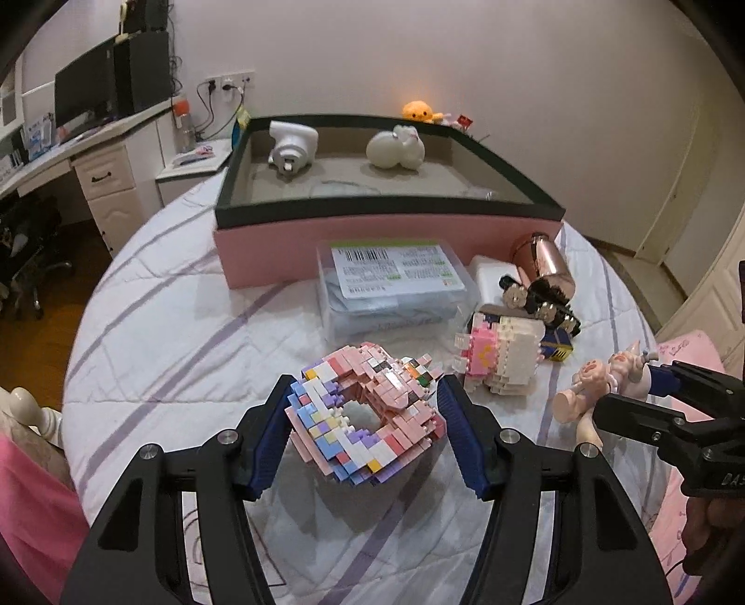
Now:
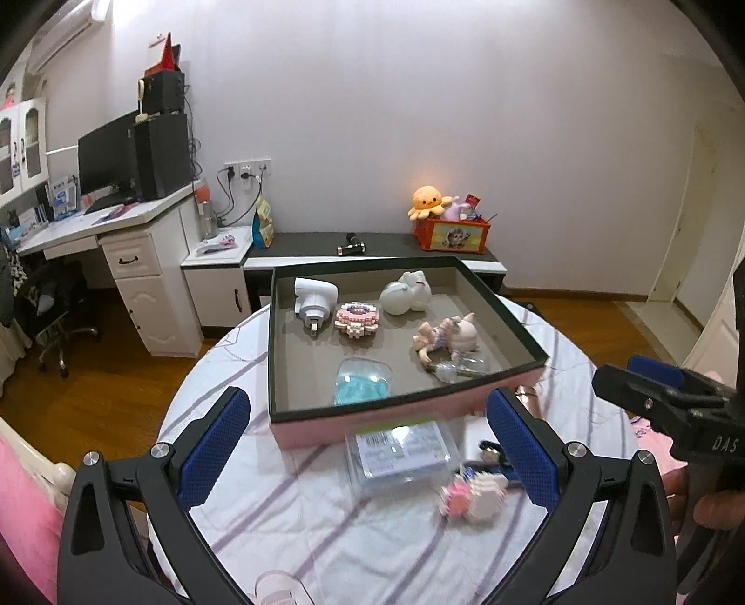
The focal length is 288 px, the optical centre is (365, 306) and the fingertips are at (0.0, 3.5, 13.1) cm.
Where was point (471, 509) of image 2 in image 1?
[501, 367]
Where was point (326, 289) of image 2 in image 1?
[305, 131]
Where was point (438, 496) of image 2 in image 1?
[449, 351]
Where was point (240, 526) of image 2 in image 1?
[160, 393]
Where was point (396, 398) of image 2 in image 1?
[387, 199]
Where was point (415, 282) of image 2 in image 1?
[407, 135]
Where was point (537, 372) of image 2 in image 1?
[554, 225]
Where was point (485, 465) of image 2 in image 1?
[508, 312]
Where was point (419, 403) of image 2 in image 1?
[417, 218]
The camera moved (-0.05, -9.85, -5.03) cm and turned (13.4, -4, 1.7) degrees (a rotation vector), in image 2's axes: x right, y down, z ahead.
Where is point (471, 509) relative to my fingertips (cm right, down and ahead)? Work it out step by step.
Match in image 1: (501, 367)
Lens distortion: too large to triangulate
Depth by eye ~ 16.9 cm
Right of the camera ~ 8.2 cm
Down from the camera ~ 15.7 cm
Offset = (right, down, depth) - fingertips = (8.2, 15.7, 16.9) - (0.0, 3.5, 13.1) = (8.2, 12.2, 3.8) cm
Between the fingers? no
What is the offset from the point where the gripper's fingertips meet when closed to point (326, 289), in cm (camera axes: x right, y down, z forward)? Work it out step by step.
Match in image 1: (305, 131)
Lens distortion: too large to triangulate
Depth by eye ~ 35.4 cm
Right of the camera = (x - centre x) * depth / focal length = (326 - 365) * 35.4 / 288 = -4.8 cm
Down from the camera = (y - centre y) * depth / focal length = (289 - 306) * 35.4 / 288 = -2.1 cm
Offset = (right, down, depth) - fingertips = (-4.8, -2.1, 35.4) - (0.0, 3.5, 13.1) = (-4.8, -5.6, 22.3) cm
Between the fingers? no
